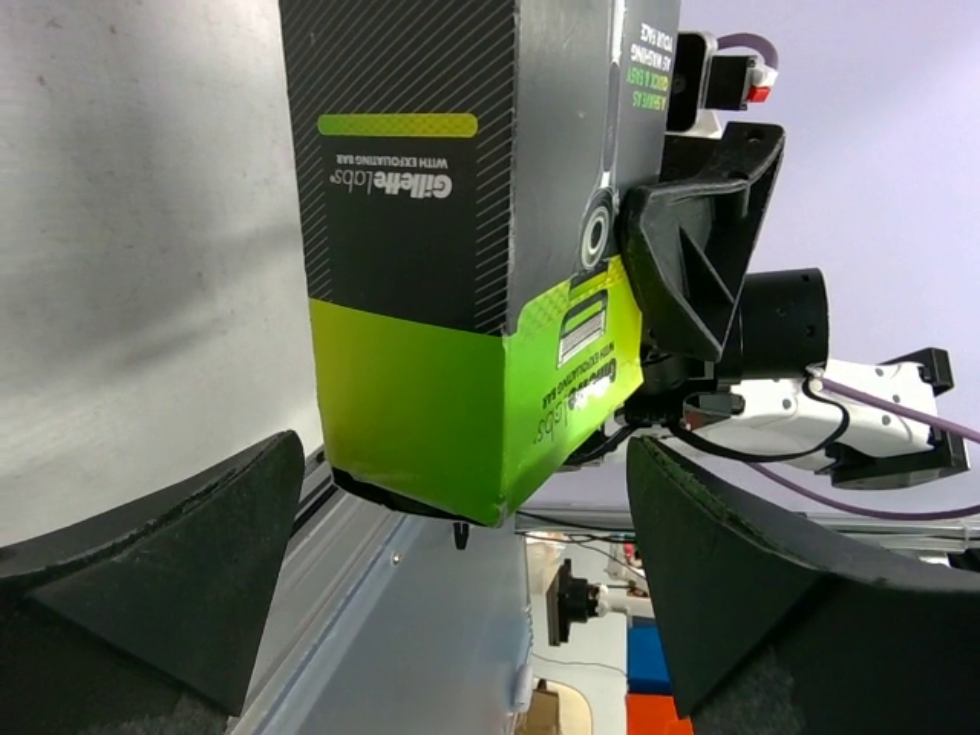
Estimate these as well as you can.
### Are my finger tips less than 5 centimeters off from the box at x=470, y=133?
No

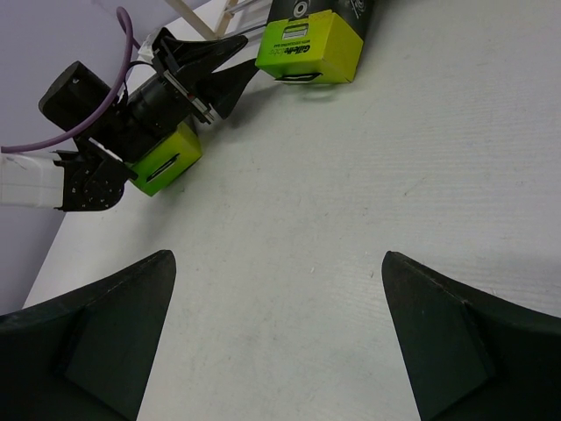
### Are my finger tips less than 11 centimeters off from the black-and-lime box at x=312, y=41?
No

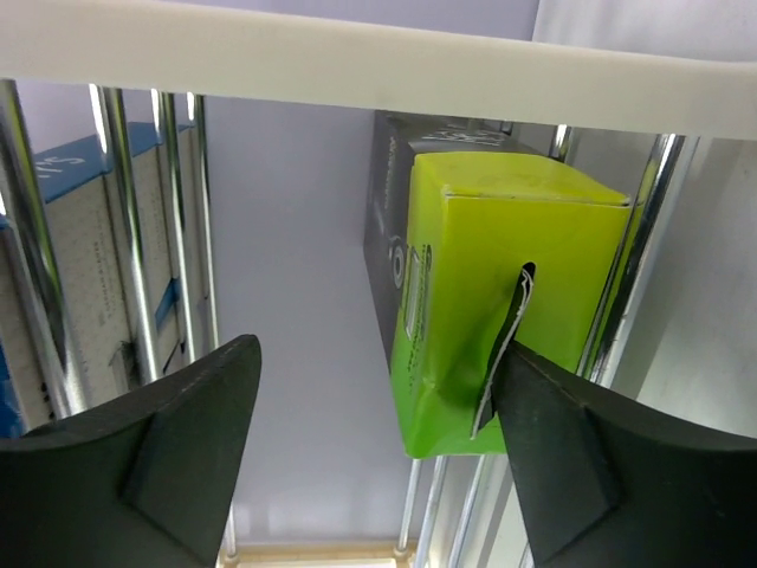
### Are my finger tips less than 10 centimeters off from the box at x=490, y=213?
Yes

